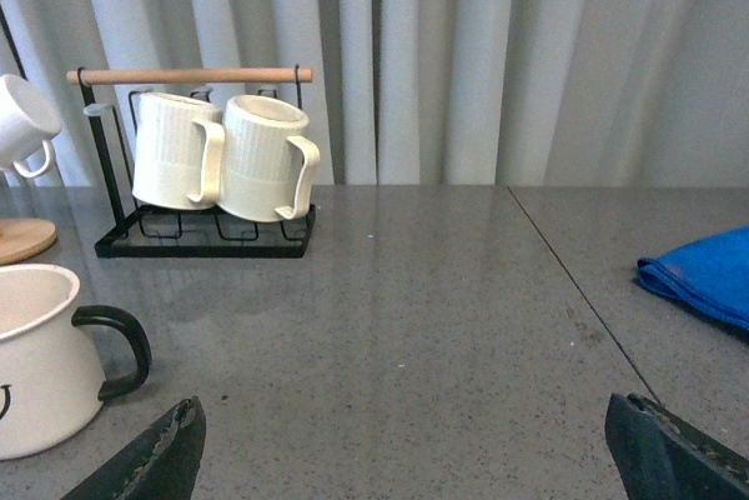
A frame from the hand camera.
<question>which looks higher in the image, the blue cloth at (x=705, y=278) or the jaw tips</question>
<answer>the blue cloth at (x=705, y=278)</answer>
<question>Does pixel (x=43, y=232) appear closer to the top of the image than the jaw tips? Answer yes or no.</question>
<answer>yes</answer>
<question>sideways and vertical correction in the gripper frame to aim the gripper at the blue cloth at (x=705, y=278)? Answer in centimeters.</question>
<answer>right by 30; down by 13</answer>
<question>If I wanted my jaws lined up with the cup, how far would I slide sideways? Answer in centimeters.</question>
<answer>left by 18</answer>
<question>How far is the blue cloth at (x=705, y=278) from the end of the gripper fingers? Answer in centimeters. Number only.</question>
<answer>45</answer>
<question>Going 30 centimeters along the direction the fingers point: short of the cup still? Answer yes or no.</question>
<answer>no</answer>
